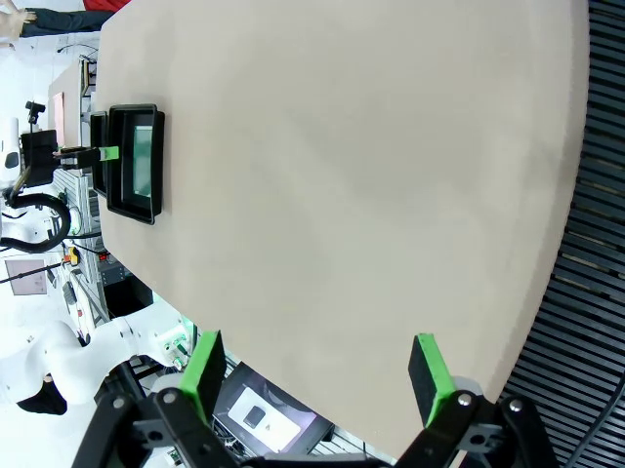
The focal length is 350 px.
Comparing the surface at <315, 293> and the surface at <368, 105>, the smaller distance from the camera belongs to the surface at <368, 105>.
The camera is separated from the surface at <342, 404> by 37.9 cm.
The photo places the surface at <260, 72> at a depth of 34.5 cm.
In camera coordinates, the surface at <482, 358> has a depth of 25.6 cm.
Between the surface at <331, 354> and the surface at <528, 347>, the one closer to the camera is the surface at <528, 347>.
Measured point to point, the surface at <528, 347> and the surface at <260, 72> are 36.1 cm apart.
